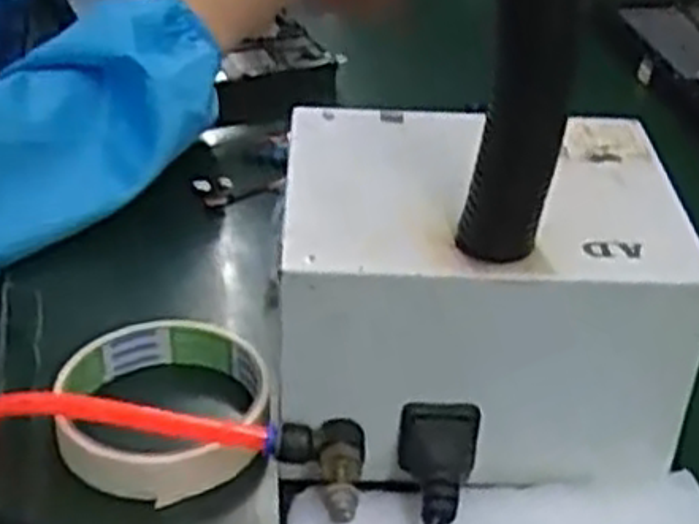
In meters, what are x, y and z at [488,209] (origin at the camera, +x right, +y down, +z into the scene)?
(0.048, -0.018, 0.360)

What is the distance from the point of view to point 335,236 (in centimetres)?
37.8

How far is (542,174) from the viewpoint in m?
0.350

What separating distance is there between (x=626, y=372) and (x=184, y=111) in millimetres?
293

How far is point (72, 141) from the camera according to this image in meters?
0.561

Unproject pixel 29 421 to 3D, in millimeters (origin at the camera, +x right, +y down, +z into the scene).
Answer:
(-128, 64, 433)

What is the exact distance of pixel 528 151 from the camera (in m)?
0.342

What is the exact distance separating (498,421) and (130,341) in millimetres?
166

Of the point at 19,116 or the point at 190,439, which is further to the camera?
the point at 19,116

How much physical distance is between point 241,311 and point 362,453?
6.15 inches

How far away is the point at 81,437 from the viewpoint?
0.414 meters

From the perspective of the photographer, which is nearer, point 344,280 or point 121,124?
point 344,280

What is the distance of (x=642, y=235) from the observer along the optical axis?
37.9 centimetres

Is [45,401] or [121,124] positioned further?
[121,124]

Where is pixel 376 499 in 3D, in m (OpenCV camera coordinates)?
(0.010, 0.089, 0.400)

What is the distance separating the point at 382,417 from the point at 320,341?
0.043 metres

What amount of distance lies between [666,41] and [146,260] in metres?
0.412

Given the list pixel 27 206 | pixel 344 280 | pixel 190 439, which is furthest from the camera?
pixel 27 206

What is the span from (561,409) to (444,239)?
7.9 cm

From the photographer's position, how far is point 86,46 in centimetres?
56.8

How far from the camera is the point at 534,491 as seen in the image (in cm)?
41.3

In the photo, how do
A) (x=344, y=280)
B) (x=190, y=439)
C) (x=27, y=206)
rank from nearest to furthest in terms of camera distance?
(x=344, y=280)
(x=190, y=439)
(x=27, y=206)

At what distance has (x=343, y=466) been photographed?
1.274ft
